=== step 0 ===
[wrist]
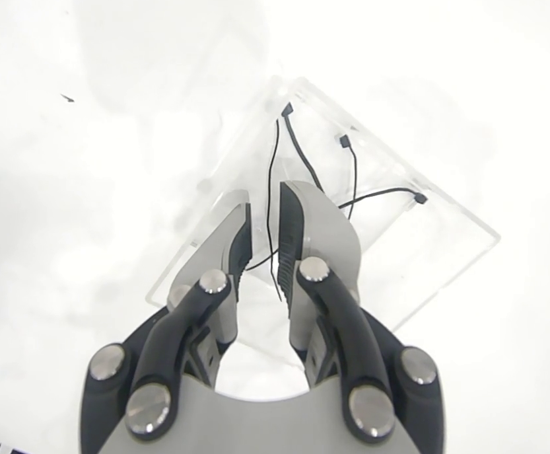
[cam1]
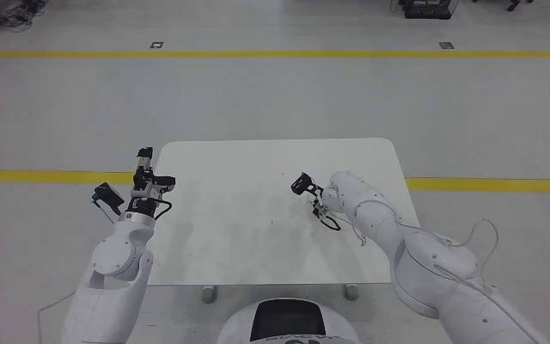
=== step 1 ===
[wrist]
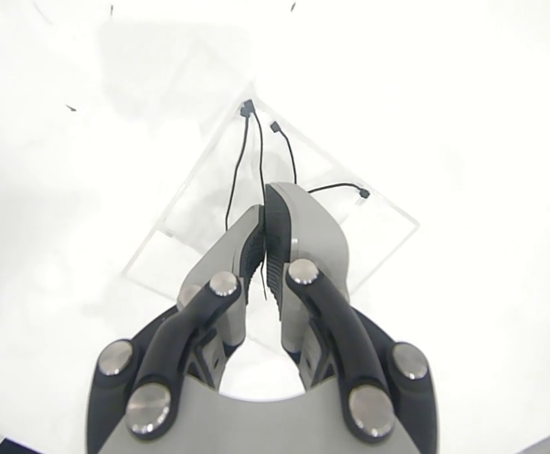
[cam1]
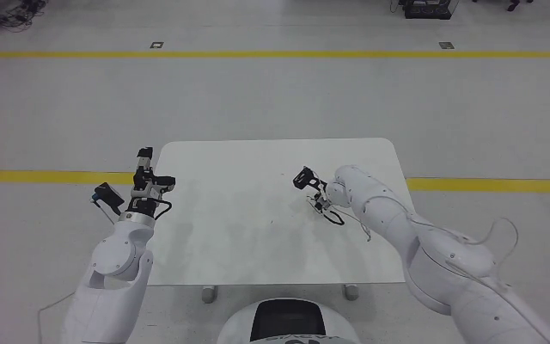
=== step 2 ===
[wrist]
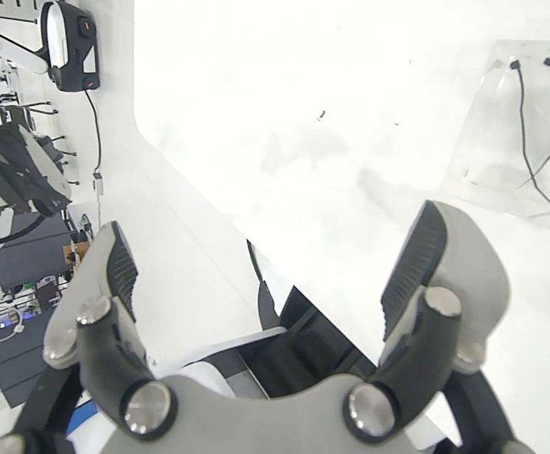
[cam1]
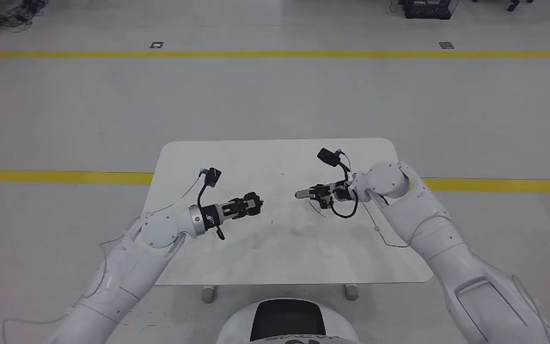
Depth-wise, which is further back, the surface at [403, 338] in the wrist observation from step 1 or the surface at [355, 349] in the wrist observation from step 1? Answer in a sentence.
Of the surface at [403, 338] in the wrist observation from step 1 and the surface at [355, 349] in the wrist observation from step 1, the one with the larger depth is the surface at [403, 338] in the wrist observation from step 1.
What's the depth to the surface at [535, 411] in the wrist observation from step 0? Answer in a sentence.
The surface at [535, 411] in the wrist observation from step 0 sits 247 millimetres from the camera.
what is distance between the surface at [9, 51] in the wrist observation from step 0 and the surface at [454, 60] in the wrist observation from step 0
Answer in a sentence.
The segment joining the surface at [9, 51] in the wrist observation from step 0 and the surface at [454, 60] in the wrist observation from step 0 has a length of 173 millimetres.
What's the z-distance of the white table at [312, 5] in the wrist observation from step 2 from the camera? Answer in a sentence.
The white table at [312, 5] in the wrist observation from step 2 is at a depth of 265 millimetres.
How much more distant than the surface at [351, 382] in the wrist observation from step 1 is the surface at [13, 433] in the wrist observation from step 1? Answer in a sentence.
The depth of the surface at [13, 433] in the wrist observation from step 1 exceeds that of the surface at [351, 382] in the wrist observation from step 1 by 163 millimetres.
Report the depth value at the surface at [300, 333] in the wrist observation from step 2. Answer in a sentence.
From where the picture was taken, the surface at [300, 333] in the wrist observation from step 2 is about 821 millimetres away.
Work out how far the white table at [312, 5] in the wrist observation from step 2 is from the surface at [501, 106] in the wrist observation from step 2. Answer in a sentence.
distance from the white table at [312, 5] in the wrist observation from step 2 to the surface at [501, 106] in the wrist observation from step 2 is roughly 188 millimetres
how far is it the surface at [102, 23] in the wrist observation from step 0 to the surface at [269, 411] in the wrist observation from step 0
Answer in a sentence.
The Euclidean distance from the surface at [102, 23] in the wrist observation from step 0 to the surface at [269, 411] in the wrist observation from step 0 measures 133 millimetres.
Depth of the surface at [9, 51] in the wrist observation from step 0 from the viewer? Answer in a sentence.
From where the picture was taken, the surface at [9, 51] in the wrist observation from step 0 is about 101 millimetres away.
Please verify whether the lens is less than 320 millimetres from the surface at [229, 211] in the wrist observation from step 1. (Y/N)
Y
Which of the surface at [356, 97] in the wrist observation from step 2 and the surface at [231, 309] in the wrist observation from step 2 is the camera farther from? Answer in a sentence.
Between the surface at [356, 97] in the wrist observation from step 2 and the surface at [231, 309] in the wrist observation from step 2, the one lying at greater depth is the surface at [231, 309] in the wrist observation from step 2.
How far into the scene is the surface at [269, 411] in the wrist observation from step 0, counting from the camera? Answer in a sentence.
The estimated depth of the surface at [269, 411] in the wrist observation from step 0 from the camera is 62 millimetres.
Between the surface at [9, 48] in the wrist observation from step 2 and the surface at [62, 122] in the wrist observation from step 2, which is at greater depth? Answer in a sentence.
Of the surface at [9, 48] in the wrist observation from step 2 and the surface at [62, 122] in the wrist observation from step 2, the camera is farther from the surface at [62, 122] in the wrist observation from step 2.
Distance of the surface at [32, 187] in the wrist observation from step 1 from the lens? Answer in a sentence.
Measured from the camera, the surface at [32, 187] in the wrist observation from step 1 is 146 millimetres away.
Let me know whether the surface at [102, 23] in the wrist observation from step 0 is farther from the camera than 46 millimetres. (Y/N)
Y
